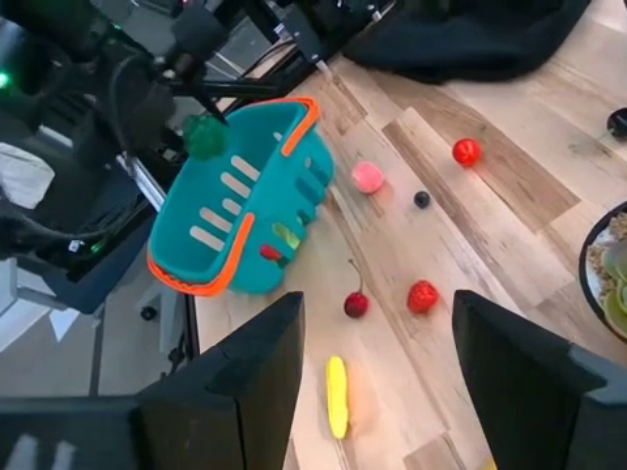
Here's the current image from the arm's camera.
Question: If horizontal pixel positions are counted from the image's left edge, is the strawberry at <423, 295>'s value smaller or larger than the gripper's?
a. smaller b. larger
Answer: b.

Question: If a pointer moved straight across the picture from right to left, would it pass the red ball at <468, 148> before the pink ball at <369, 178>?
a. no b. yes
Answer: b.

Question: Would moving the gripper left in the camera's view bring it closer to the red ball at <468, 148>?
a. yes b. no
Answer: b.

